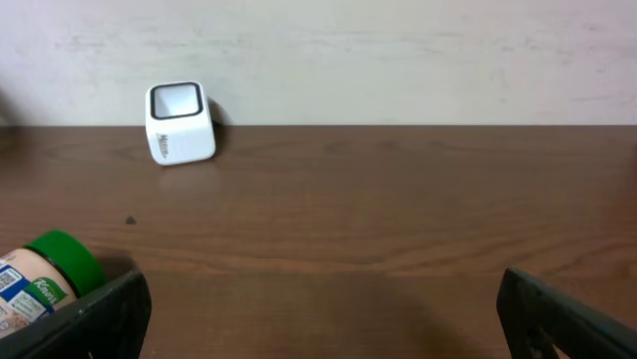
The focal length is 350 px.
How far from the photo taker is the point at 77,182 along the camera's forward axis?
45.9 centimetres

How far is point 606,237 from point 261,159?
418 millimetres

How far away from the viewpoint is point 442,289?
0.985 feet

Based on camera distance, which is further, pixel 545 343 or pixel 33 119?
pixel 33 119

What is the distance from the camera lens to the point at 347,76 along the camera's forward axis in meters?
0.560

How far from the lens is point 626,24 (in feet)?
1.655

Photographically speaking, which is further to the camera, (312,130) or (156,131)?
(312,130)

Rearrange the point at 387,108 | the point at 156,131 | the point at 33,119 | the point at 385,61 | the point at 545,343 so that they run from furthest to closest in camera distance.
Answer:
the point at 33,119 → the point at 387,108 → the point at 385,61 → the point at 156,131 → the point at 545,343

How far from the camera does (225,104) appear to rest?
0.595 meters

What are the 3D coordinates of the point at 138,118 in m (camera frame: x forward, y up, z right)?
(0.615, 0.110, -0.322)

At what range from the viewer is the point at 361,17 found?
513mm

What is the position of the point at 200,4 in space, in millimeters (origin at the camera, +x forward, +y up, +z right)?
(514, 262, -178)

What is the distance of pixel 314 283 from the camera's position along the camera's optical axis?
0.308m

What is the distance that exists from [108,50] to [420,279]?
0.580 meters

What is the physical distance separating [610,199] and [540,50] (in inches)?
9.95

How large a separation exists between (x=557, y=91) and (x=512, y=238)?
0.351m

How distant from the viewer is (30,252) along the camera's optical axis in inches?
9.75

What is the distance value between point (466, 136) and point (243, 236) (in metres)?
0.399

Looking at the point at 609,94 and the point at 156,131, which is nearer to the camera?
the point at 156,131

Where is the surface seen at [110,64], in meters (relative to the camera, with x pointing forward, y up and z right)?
(0.566, 0.190, -0.344)

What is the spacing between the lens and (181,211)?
40.1cm

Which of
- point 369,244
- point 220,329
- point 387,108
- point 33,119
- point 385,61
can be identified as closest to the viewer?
point 220,329

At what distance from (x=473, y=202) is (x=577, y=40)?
0.338m
